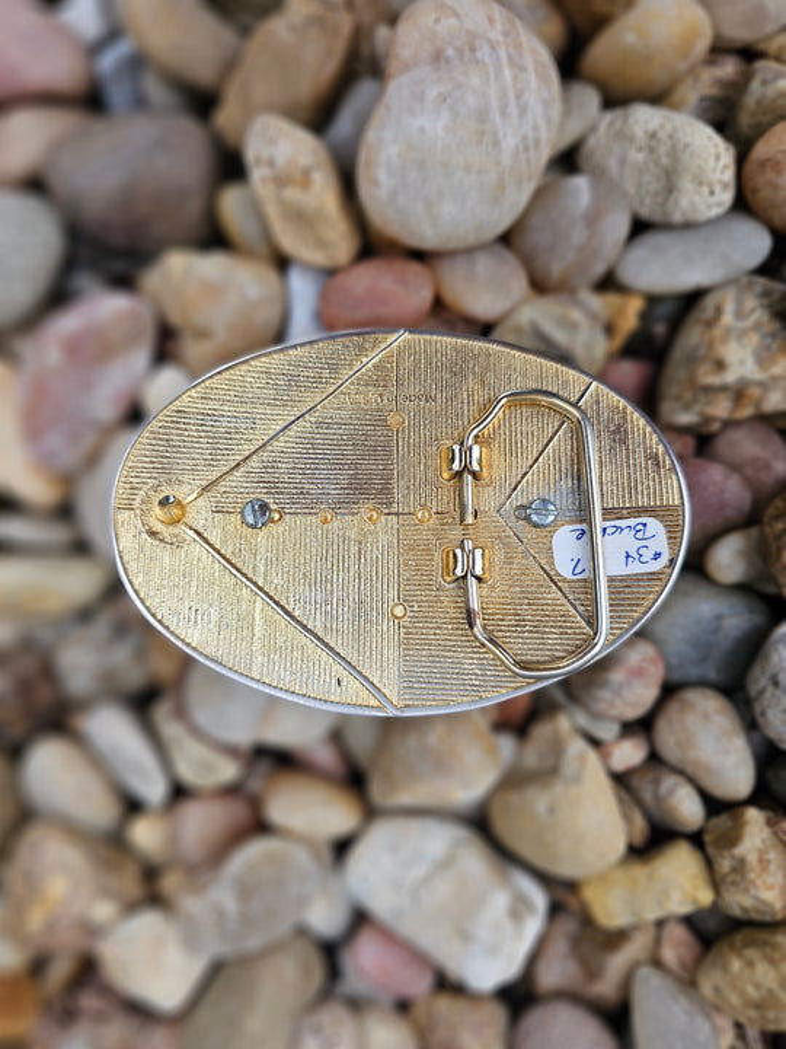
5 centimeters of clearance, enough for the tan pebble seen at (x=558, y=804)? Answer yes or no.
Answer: yes
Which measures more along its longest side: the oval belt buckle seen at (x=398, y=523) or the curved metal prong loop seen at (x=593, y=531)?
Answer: the oval belt buckle
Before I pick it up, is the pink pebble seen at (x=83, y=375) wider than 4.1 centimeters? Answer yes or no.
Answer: no
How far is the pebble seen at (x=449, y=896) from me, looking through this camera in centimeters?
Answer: 17.9 centimeters
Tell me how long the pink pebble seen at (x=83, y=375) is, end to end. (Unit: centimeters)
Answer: 4.1 centimeters
